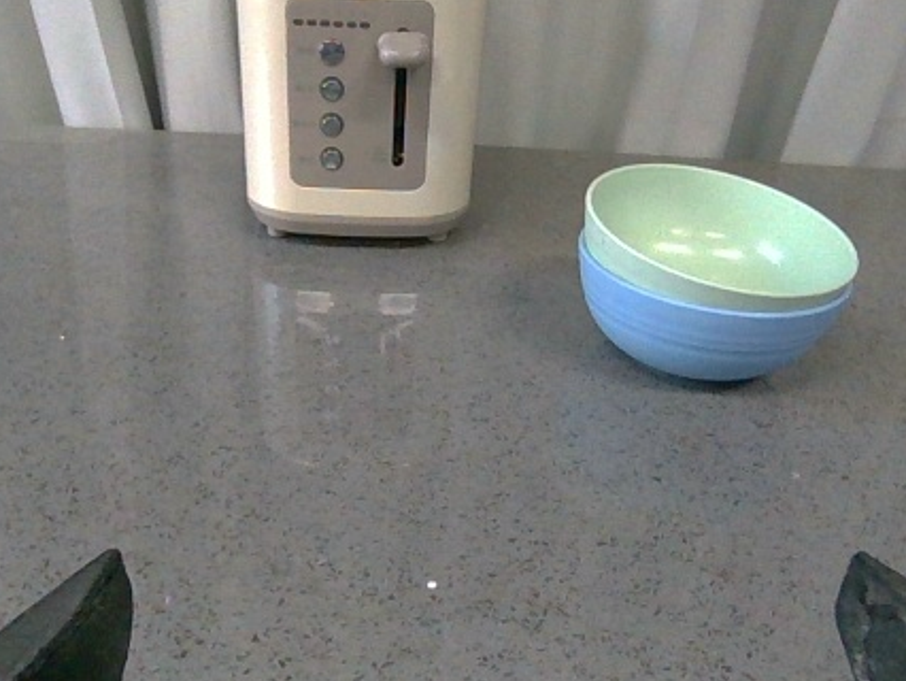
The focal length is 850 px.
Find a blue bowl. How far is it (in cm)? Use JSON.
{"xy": [707, 328], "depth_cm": 38.9}
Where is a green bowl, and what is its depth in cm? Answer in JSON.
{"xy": [717, 235], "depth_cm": 48.6}
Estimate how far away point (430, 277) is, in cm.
53.3
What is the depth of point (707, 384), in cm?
43.4
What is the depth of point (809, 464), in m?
0.381
